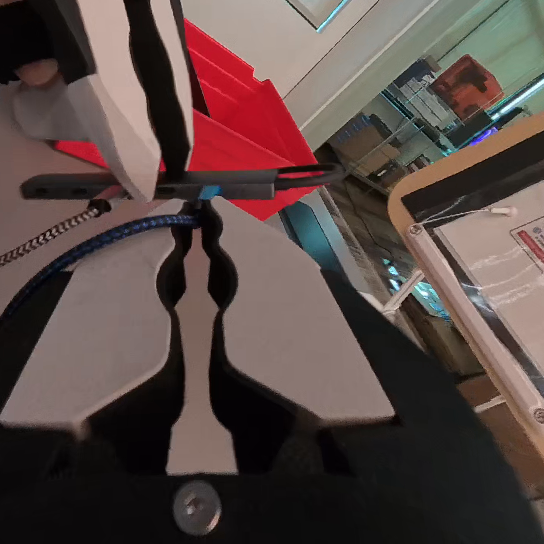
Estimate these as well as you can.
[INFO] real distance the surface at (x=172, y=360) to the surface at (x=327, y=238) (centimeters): 61.3
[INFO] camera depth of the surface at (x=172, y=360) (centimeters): 7.4
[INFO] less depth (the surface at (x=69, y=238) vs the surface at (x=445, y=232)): surface at (x=69, y=238)
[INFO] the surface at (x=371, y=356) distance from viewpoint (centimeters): 8.1
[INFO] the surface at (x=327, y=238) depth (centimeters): 67.4
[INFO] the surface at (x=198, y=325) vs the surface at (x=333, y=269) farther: surface at (x=333, y=269)
